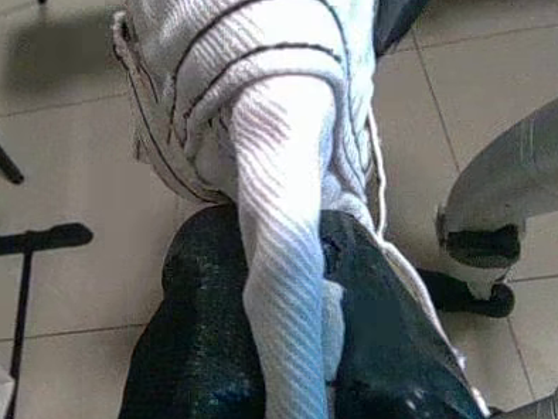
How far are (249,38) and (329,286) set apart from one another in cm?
3.2

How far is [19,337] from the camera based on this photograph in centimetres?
106.5

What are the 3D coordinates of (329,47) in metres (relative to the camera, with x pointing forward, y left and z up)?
(0.073, -0.006, 0.020)

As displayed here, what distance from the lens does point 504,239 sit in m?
0.72

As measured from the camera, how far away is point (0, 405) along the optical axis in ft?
3.22

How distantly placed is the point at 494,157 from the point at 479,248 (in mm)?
151

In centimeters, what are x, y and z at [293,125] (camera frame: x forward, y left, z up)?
(6.5, -0.2, 0.9)

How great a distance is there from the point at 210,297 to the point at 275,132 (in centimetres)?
2.0

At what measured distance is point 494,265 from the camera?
0.76 metres

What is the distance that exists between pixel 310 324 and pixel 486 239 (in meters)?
0.71

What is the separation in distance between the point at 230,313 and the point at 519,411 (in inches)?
19.46

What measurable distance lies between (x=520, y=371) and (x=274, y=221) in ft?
3.43

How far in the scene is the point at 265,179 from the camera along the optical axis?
63 mm

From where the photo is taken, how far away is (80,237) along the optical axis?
3.715ft

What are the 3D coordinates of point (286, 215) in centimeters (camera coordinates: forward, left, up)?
(6.2, -0.1, -0.1)

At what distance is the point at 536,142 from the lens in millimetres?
567

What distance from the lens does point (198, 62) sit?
2.96 inches

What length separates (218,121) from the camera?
0.08 meters
